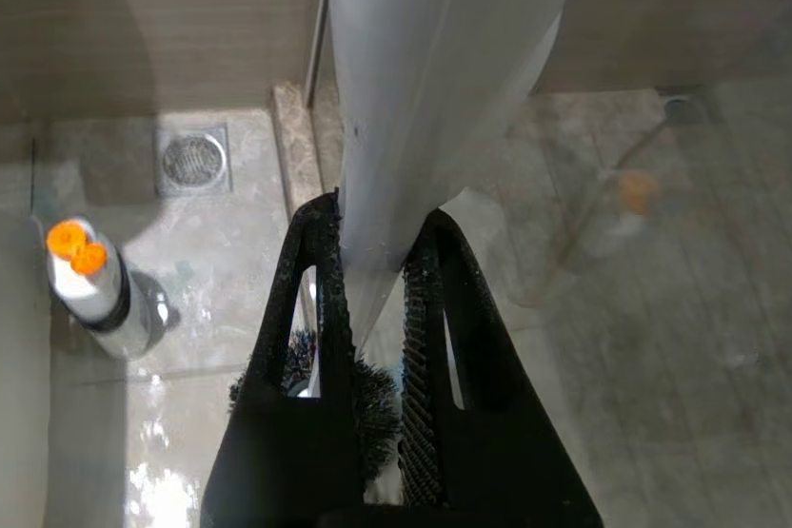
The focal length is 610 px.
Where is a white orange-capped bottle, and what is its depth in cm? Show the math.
Position in the image: (89, 274)
Edge pixels: (70, 311), (125, 266)
Span in the image = √((125 - 70)² + (311 - 266)²) = 71 px
Physical span ≈ 6.3 cm
Distance from the camera = focal length × physical span / span in the image = 610 × 6.3 / 71 = 54.1 cm
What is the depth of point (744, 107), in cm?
95.5
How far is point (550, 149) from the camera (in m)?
0.89
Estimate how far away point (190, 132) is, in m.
0.86
